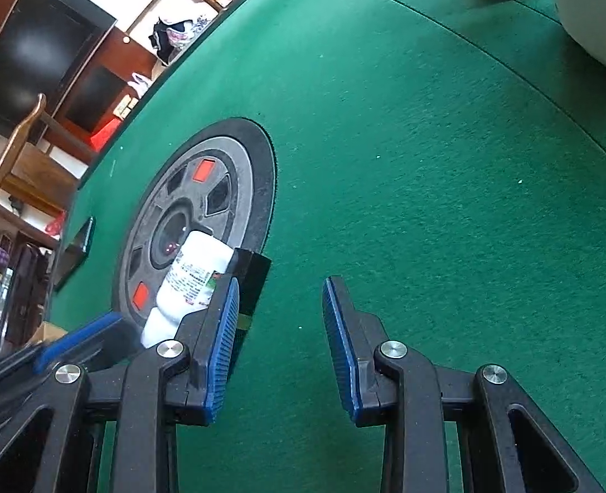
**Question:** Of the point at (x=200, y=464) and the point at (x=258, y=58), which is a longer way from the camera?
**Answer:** the point at (x=258, y=58)

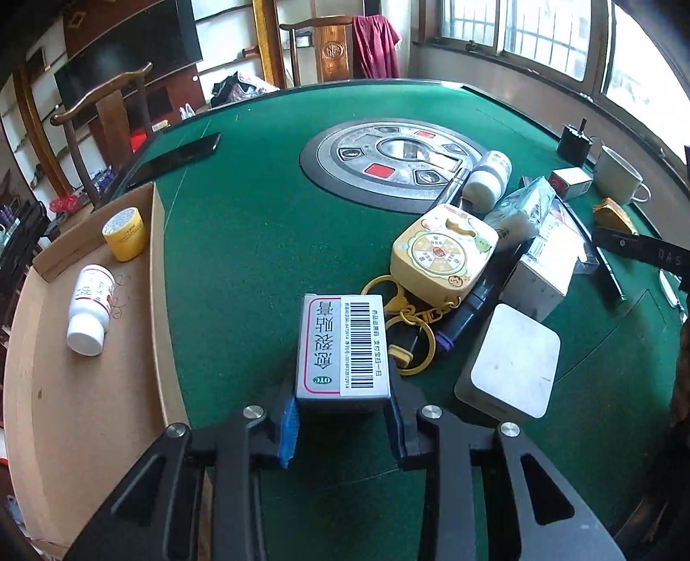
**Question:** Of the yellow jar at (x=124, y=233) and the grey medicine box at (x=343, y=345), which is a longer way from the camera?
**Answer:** the yellow jar

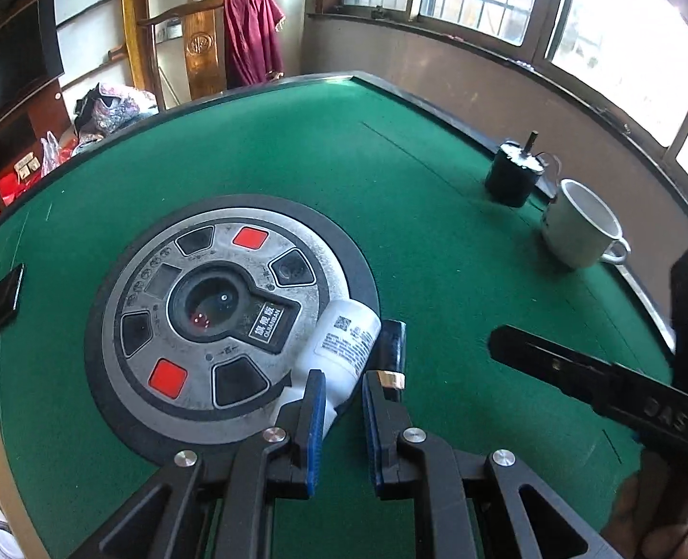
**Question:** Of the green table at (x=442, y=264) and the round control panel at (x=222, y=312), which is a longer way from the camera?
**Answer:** the green table

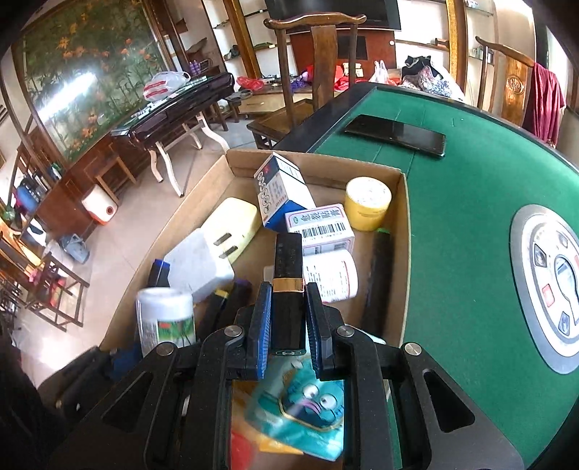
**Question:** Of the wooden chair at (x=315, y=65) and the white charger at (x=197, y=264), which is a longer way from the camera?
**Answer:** the wooden chair

